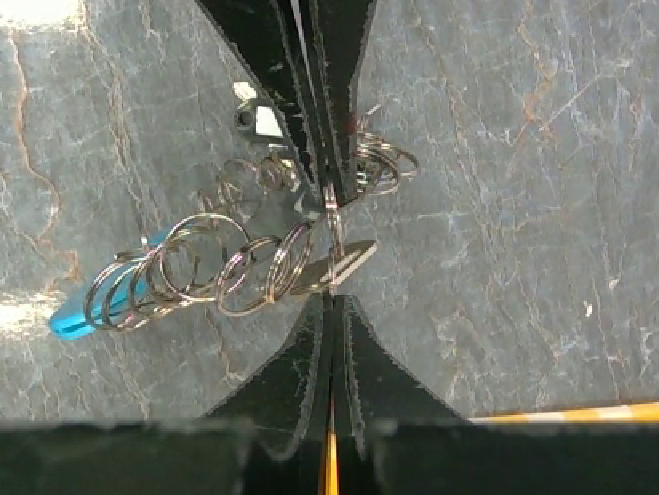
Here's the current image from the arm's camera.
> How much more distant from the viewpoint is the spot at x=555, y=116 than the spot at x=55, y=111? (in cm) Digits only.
8.7
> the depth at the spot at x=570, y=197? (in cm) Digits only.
39.1
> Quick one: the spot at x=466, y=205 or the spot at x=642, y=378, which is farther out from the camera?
spot at x=642, y=378
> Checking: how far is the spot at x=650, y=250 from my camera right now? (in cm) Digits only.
41.6
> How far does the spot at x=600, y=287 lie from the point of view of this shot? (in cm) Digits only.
40.6
